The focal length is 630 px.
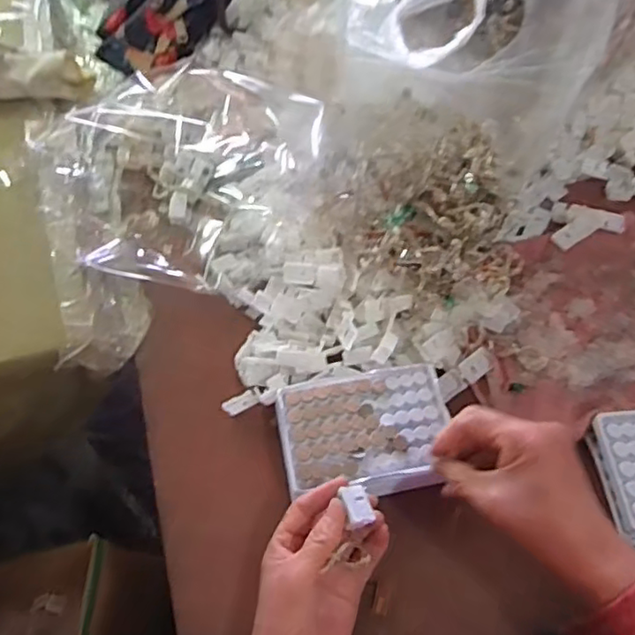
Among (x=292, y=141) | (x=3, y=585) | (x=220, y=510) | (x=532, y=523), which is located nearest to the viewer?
(x=532, y=523)

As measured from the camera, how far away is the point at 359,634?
425mm

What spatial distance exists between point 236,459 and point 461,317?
0.22m

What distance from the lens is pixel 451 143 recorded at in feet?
2.12

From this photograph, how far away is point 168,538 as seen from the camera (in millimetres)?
472

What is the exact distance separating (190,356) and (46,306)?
12.4 centimetres

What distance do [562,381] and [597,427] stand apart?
0.05 meters

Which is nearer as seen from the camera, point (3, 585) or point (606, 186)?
point (606, 186)

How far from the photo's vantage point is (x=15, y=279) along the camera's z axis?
1.841 feet

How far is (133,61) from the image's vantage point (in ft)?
2.29

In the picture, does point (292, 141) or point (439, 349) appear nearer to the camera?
point (439, 349)

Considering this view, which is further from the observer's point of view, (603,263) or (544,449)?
(603,263)

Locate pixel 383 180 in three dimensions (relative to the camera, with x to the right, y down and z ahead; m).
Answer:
(0.061, -0.125, 0.582)

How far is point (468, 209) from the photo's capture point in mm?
567

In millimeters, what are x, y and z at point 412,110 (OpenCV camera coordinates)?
(98, -212, 656)

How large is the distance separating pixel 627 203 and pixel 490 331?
245 millimetres

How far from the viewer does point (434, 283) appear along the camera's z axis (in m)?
0.54

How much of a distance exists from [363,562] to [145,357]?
26.3cm

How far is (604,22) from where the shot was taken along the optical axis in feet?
1.78

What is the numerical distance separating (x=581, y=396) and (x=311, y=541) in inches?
10.27

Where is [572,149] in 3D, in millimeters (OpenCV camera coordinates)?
(274, -179, 675)

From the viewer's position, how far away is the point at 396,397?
499 millimetres

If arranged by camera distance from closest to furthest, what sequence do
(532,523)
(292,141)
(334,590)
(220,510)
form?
1. (532,523)
2. (334,590)
3. (220,510)
4. (292,141)
